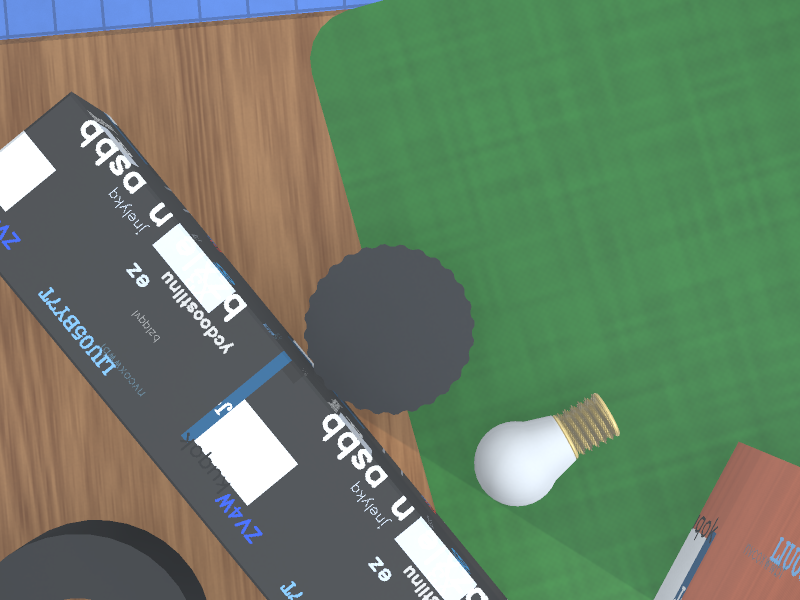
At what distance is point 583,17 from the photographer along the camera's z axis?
12.41 inches

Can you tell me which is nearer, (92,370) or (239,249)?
(92,370)

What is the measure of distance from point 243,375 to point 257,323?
1.4cm

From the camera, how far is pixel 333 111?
1.034 feet

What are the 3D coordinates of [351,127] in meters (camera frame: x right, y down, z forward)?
(-0.014, -0.050, 0.315)

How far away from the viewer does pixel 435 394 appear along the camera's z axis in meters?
0.296

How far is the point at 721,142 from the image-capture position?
31.5 cm

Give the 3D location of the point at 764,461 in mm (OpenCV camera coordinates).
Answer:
(96, 43, 289)

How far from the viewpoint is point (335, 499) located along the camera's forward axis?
277 mm

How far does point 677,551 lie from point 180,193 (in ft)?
0.579

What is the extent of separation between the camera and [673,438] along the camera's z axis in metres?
0.315

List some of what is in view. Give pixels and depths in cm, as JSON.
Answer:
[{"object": "cap", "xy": [389, 329], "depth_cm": 29.6}]

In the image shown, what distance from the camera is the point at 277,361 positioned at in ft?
0.907

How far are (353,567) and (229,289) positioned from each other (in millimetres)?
77

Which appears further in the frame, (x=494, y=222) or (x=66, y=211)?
(x=494, y=222)

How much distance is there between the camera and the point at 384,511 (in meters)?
0.277
